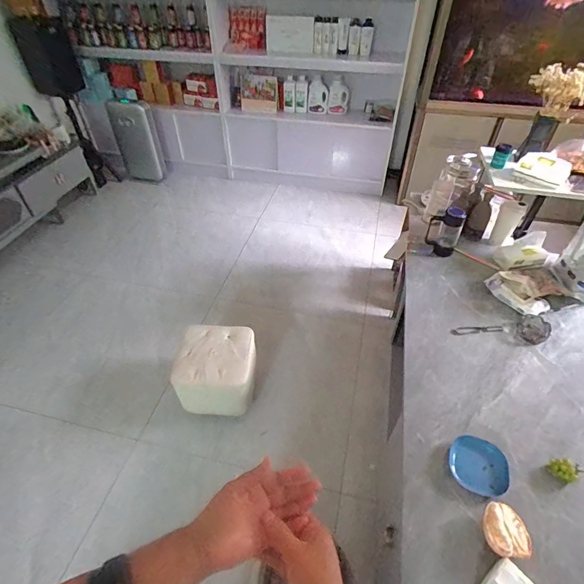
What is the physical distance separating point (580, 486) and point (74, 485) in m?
1.503

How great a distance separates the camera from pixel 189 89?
241.3 centimetres

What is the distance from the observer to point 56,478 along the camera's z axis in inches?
49.65

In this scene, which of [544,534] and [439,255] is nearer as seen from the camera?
[544,534]

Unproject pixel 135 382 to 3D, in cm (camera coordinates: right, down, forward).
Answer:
(-64.3, 37.2, 148.8)

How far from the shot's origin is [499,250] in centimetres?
137.3

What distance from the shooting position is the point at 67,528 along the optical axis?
1212 mm

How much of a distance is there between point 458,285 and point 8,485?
66.82 inches

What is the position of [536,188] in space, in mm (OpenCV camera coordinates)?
(864, -364, 1278)

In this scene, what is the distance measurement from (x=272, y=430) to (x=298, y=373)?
27.0cm

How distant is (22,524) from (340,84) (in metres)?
2.738

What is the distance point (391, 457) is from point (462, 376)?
0.460 meters

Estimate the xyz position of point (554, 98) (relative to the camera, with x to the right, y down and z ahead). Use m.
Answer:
(0.889, -0.656, 1.225)

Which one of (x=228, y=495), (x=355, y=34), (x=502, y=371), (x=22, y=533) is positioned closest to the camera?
(x=228, y=495)

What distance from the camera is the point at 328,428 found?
1474mm

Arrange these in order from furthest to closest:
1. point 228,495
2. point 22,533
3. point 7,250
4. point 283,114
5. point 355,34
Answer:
point 283,114 > point 355,34 > point 7,250 > point 22,533 > point 228,495

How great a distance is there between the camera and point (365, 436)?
1.381m

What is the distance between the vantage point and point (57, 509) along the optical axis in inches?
48.22

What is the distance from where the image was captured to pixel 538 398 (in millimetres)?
989

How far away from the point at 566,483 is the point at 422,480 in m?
0.323

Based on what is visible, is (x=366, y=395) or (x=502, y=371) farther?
(x=366, y=395)

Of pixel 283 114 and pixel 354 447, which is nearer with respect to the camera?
pixel 354 447

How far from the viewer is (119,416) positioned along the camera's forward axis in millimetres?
1398
